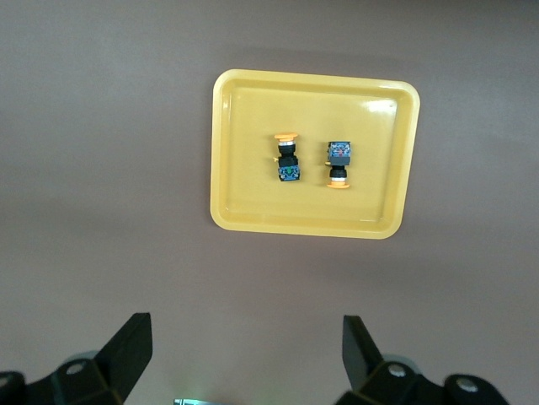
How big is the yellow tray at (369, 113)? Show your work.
True span ≈ 33.5 cm
Opposite edges: (212, 148), (410, 161)
Apparent span = √((410 − 212)² + (161 − 148)²) = 198 px
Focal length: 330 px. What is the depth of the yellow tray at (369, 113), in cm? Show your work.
Depth = focal length × true span / apparent span = 330 × 33.5 / 198 = 55.8 cm
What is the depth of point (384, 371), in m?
0.104
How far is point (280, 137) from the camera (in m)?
0.543
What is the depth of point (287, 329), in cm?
64.1
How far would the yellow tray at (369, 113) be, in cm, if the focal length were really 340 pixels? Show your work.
Depth = focal length × true span / apparent span = 340 × 33.5 / 198 = 57.5 cm
